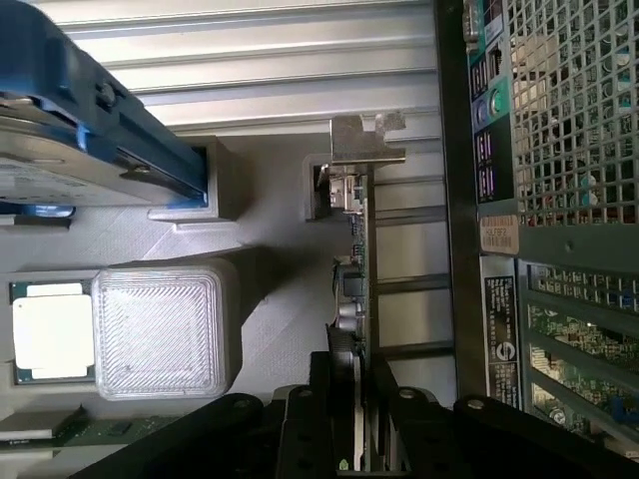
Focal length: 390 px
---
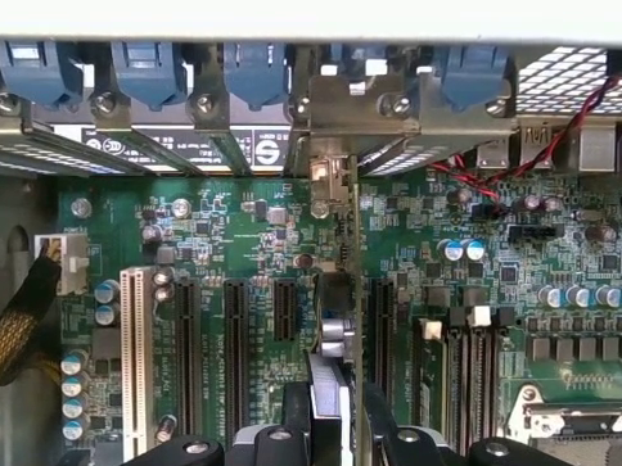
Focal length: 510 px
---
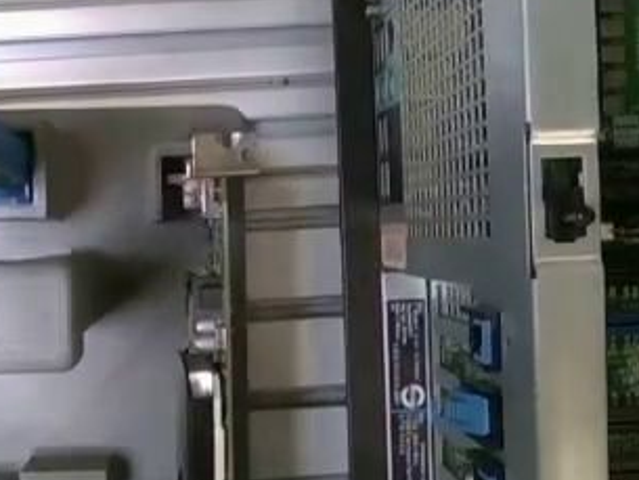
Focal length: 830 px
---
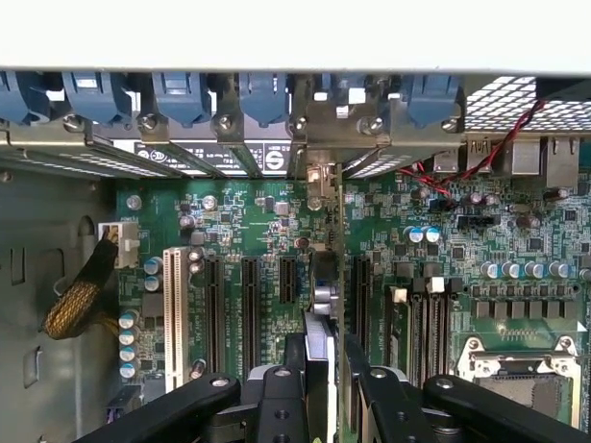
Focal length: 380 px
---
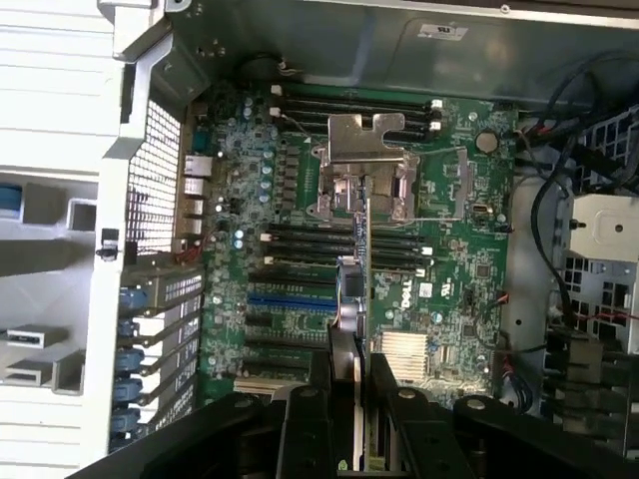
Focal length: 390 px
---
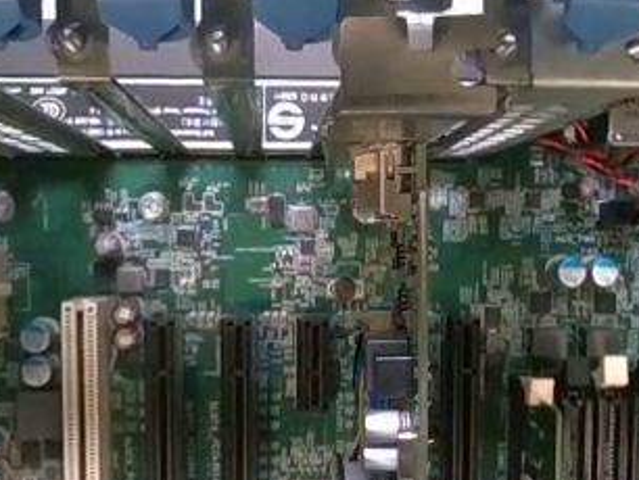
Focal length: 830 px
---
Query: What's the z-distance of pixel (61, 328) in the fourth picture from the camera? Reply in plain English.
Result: The camera sees pixel (61, 328) in the fourth picture at a depth of 14.4 centimetres.
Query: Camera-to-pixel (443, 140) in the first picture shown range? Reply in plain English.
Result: Pixel (443, 140) in the first picture shown is at a depth of 21.4 centimetres.
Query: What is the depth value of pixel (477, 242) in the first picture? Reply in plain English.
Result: The image puts pixel (477, 242) in the first picture at a depth of 21.2 centimetres.
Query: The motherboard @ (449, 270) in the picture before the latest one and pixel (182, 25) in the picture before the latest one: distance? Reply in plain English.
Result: The motherboard @ (449, 270) in the picture before the latest one and pixel (182, 25) in the picture before the latest one sit about 29.3 centimetres from each other.
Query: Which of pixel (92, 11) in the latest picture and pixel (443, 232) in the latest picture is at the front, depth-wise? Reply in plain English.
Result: Looking at pixel (92, 11) in the latest picture and pixel (443, 232) in the latest picture, what sits nearer the lens is pixel (92, 11) in the latest picture.
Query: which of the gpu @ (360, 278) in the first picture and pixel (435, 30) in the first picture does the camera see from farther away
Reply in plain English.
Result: Comparing the gpu @ (360, 278) in the first picture with pixel (435, 30) in the first picture, the object at greater depth is pixel (435, 30) in the first picture.
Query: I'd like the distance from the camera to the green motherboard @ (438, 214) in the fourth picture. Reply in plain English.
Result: Along the camera's viewing axis, the green motherboard @ (438, 214) in the fourth picture is 21.6 centimetres out.
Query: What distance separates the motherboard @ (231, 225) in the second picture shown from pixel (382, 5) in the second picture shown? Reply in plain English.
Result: Straight-line distance, the motherboard @ (231, 225) in the second picture shown to pixel (382, 5) in the second picture shown: 15.8 centimetres.
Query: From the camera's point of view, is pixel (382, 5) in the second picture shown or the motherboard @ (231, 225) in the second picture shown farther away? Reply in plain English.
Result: Of the motherboard @ (231, 225) in the second picture shown and pixel (382, 5) in the second picture shown, the more remote from the camera is the motherboard @ (231, 225) in the second picture shown.
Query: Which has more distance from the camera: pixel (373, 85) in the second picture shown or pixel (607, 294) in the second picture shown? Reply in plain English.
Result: Depth comparison of pixel (607, 294) in the second picture shown and pixel (373, 85) in the second picture shown: the farther is pixel (607, 294) in the second picture shown.
